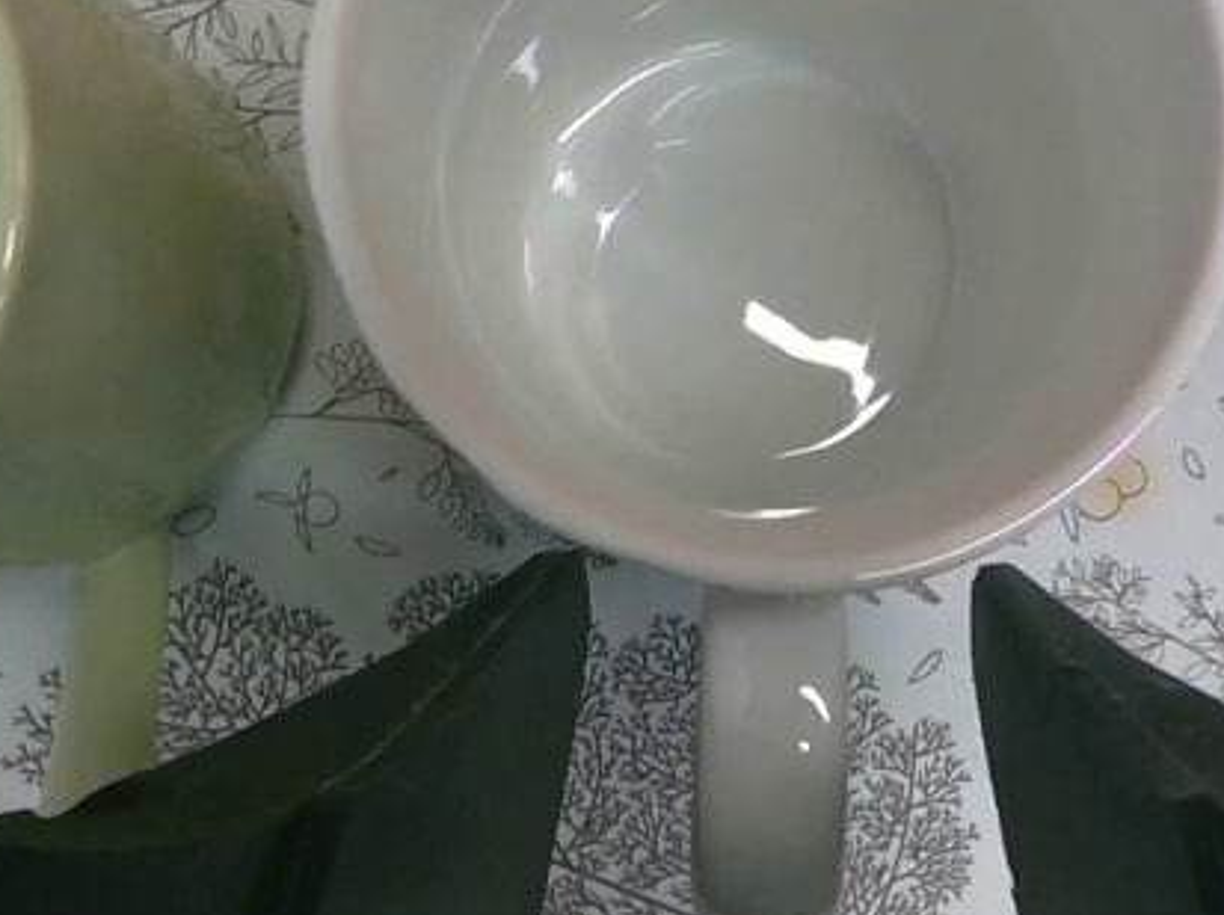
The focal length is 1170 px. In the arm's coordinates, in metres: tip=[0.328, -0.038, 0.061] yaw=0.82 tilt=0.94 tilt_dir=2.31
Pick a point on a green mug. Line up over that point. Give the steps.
Green mug: pixel (10, 262)
Going straight down, the gripper lands at: (775, 589)
Gap right in the picture: about -0.072 m
Gap up in the picture: about 0.031 m
Picture right, in the arm's axes = (cos(yaw), sin(yaw)) = (cos(0.82), sin(0.82)) = (0.682, 0.731)
Picture up, in the arm's axes = (-sin(yaw), cos(yaw)) = (-0.731, 0.682)
Move = gap right * picture right + gap up * picture up = -0.072 * (0.682, 0.731) + 0.031 * (-0.731, 0.682) = (-0.072, -0.031) m
Target = tip + move = (0.328, -0.038) + (-0.072, -0.031) = (0.256, -0.069) m
Length of the move = sqrt((-0.072)^2 + (-0.031)^2) = 0.078 m
Lined up to begin with (within 0.02 m)? 0.078 >= 0.02, so no
